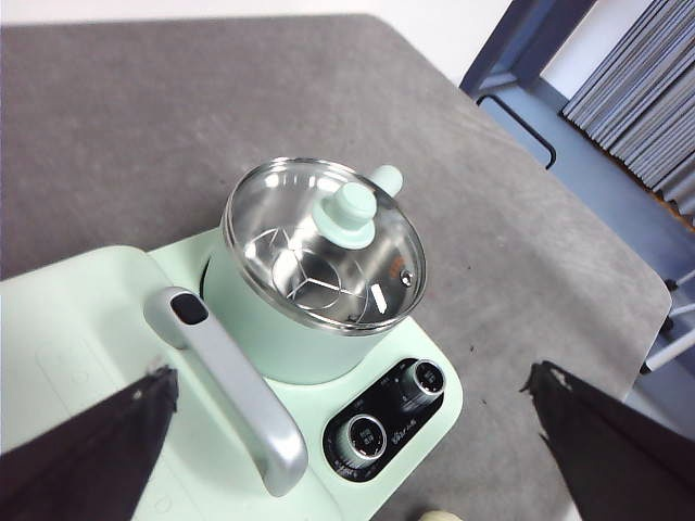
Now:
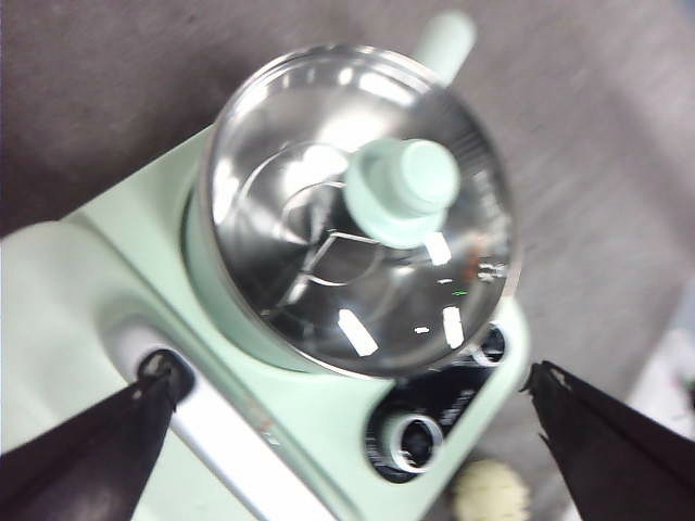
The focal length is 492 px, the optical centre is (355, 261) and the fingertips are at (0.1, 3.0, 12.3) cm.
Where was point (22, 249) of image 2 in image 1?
[105, 255]
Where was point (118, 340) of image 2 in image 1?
[160, 297]
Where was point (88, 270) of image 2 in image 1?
[144, 273]
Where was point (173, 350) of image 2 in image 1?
[195, 296]
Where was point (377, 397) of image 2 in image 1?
[335, 410]
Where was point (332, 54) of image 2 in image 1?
[305, 163]
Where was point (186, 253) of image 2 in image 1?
[203, 290]
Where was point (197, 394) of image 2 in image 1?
[207, 321]
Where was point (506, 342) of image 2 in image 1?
[443, 376]
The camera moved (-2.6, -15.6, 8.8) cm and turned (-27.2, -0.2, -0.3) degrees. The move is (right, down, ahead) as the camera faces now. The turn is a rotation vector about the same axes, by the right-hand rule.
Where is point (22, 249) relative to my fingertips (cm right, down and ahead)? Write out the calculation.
Match in image 1: (105, 255)
Lens distortion: small
Corrected for the turn = (105, 255) rotated by (27.2, 0.2, 0.3) degrees = (75, -1)
Parallax in y = -1 - 249 = -250 px
Pixels from centre = -1 - 261 = -262 px
Depth = (focal length * move down - pixels from centre * move ahead) / parallax = (492 * (-15.6) - (-262) * 8.8) / (-250) = (-7675.2 - (-2305.6)) / (-250) = -5369.6 / (-250) = 21.5 cm
Right of the camera = (x - centre x) * depth / focal length = (22 - 355) * 21.5 / 492 = -14.6 cm
Down from the camera = (y - centre y) * depth / focal length = (249 - 261) * 21.5 / 492 = -0.5 cm
From the fingertips = (right, down, depth) - fingertips = (-14.6, -0.5, 21.5) - (0.1, 3.0, 12.3) = (-14.7, -3.5, 9.2) cm
Would the fingertips close on that exact spot? no
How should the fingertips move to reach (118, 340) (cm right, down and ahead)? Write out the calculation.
Match in image 1: (160, 297)
Lens distortion: small
Corrected for the turn = (160, 297) rotated by (27.2, 0.2, 0.3) degrees = (146, 51)
Parallax in y = 51 - 340 = -289 px
Pixels from centre = 51 - 261 = -210 px
Depth = (focal length * move down - pixels from centre * move ahead) / parallax = (492 * (-15.6) - (-210) * 8.8) / (-289) = (-7675.2 - (-1848)) / (-289) = -5827.2 / (-289) = 20.2 cm
Right of the camera = (x - centre x) * depth / focal length = (118 - 355) * 20.2 / 492 = -9.7 cm
Down from the camera = (y - centre y) * depth / focal length = (340 - 261) * 20.2 / 492 = 3.2 cm
From the fingertips = (right, down, depth) - fingertips = (-9.7, 3.2, 20.2) - (0.1, 3.0, 12.3) = (-9.8, 0.2, 7.9) cm
Would the fingertips close on that exact spot? no
